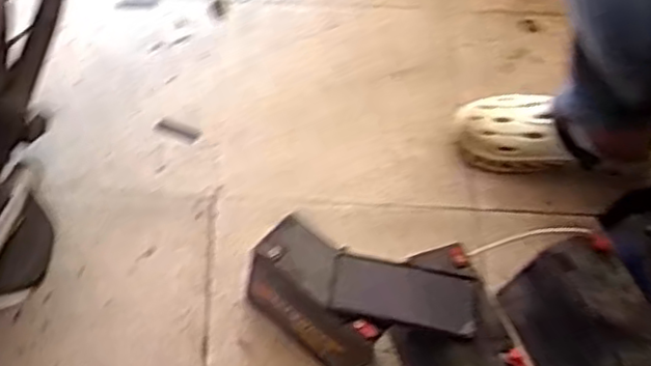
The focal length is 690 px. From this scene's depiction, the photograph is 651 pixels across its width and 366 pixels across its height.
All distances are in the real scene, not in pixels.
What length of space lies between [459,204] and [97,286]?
58.1 centimetres

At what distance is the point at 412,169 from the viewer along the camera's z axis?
116.4 centimetres

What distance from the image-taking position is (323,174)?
3.698ft

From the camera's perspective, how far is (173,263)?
3.242 ft

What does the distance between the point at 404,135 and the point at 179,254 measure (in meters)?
0.430

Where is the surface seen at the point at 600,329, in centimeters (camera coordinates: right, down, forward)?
(31.0, 17.2, 86.5)

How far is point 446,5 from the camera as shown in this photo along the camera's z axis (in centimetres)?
132.8

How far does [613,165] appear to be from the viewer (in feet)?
3.693

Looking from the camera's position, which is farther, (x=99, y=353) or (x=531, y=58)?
(x=531, y=58)

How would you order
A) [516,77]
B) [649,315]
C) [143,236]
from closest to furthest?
[649,315]
[143,236]
[516,77]

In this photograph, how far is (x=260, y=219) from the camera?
3.520 feet

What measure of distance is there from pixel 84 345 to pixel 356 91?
0.610 m

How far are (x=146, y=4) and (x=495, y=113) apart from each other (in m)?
0.614

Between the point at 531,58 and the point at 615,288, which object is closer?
the point at 615,288

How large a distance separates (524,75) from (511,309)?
0.441 meters

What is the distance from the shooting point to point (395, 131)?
119.1 cm

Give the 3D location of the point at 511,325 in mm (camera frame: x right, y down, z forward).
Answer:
(255, 203, 1033)

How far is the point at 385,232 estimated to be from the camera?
1073mm

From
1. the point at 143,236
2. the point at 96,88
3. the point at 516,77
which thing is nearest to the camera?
the point at 143,236

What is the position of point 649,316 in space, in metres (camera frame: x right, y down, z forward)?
(0.369, 0.160, 0.885)

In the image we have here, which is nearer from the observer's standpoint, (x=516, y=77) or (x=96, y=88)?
(x=96, y=88)

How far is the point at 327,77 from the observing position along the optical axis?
1200 millimetres

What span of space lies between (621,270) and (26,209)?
718mm
